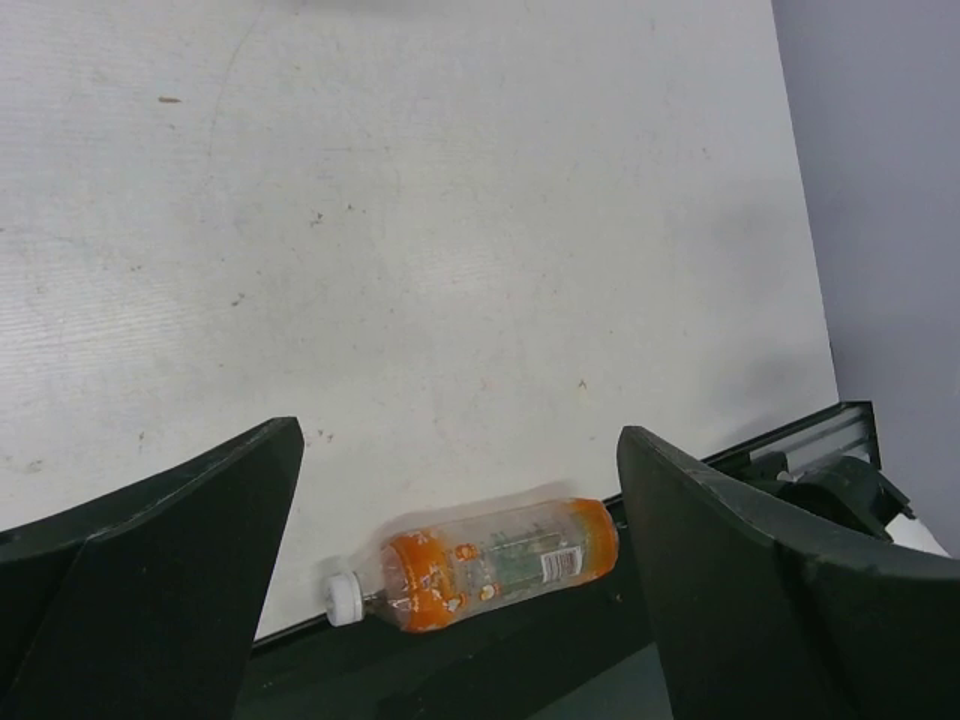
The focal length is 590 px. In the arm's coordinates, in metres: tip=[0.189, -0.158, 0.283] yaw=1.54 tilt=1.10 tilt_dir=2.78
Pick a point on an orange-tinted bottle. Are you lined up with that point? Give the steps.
Orange-tinted bottle: pixel (438, 576)
Where the gripper would land, going straight down: (246, 434)
Error right in the picture ≈ 0.112 m
Error up in the picture ≈ -0.090 m
Picture right, in the arm's axes = (cos(yaw), sin(yaw)) = (cos(1.54), sin(1.54)) = (0.031, 1.000)
Picture up, in the arm's axes = (-sin(yaw), cos(yaw)) = (-1.000, 0.031)
Move = error right × picture right + error up × picture up = 0.112 × (0.031, 1.000) + (-0.090) × (-1.000, 0.031) = (0.093, 0.109) m
Goal = tip + move = (0.189, -0.158) + (0.093, 0.109) = (0.282, -0.049) m
Distance to move = √(0.093² + 0.109²) = 0.143 m
Lined up (within 0.02 m)? 0.143 ≥ 0.02, so no
